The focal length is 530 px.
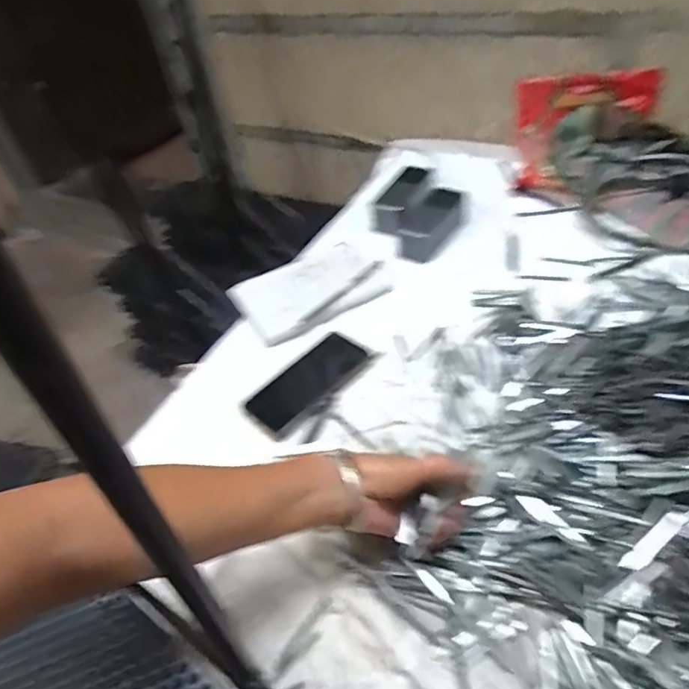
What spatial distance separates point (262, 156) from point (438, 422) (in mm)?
1035

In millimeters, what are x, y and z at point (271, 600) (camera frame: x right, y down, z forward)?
(-64, 225, 463)

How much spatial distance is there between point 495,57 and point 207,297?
73.6cm

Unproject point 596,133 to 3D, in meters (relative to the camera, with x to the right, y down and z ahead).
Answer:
(0.404, -0.339, 0.860)

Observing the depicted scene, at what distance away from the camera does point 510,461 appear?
21.03 inches

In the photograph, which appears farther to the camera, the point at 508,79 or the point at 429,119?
the point at 429,119

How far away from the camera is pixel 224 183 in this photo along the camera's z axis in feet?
4.78

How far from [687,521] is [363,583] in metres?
0.28

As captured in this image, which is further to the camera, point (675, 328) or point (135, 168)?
point (135, 168)

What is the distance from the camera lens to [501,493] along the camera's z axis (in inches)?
19.92

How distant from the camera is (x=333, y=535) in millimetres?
489

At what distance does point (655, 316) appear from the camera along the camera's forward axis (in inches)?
24.94

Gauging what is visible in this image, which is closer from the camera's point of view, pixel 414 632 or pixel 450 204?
pixel 414 632

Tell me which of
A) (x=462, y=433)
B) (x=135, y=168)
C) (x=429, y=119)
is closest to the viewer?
(x=462, y=433)

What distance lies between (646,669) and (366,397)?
0.35 meters

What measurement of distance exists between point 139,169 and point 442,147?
1800 millimetres

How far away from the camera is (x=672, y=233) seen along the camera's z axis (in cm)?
79.1

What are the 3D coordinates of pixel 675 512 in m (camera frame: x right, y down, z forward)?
(0.283, 0.144, 0.457)

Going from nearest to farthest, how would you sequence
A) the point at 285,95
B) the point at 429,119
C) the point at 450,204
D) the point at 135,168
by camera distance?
the point at 450,204 → the point at 429,119 → the point at 285,95 → the point at 135,168

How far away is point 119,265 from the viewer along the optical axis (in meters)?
1.30

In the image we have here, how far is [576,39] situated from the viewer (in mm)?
834

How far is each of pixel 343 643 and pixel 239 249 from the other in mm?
1045

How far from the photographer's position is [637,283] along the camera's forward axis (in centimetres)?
70.0
